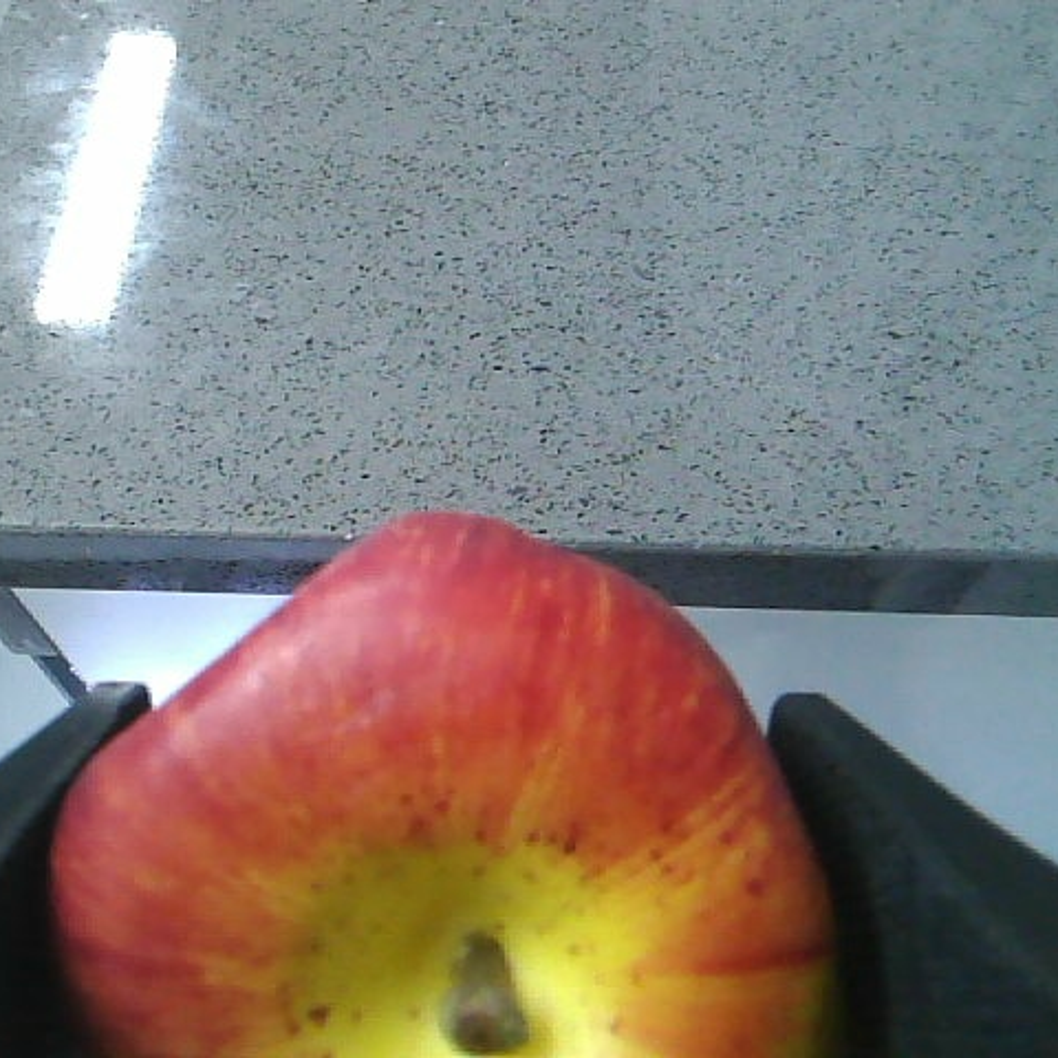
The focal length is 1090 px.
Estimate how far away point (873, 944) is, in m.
0.083
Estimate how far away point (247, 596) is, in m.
0.356
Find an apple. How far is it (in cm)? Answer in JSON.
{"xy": [472, 810], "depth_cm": 8.3}
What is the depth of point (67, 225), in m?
0.393
